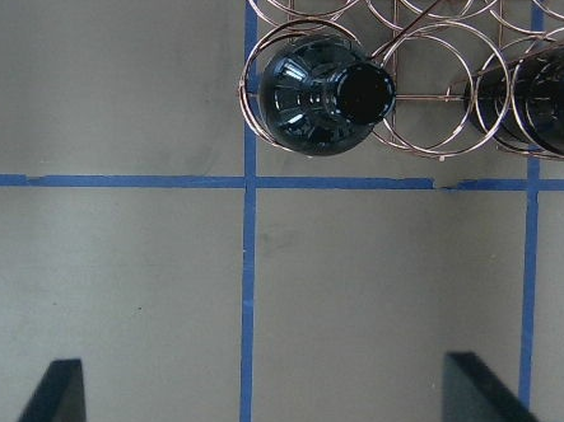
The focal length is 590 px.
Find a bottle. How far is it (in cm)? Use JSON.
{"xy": [324, 95], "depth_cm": 25.7}
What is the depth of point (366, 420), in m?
0.506
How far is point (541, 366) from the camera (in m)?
0.501
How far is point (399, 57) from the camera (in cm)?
49.1
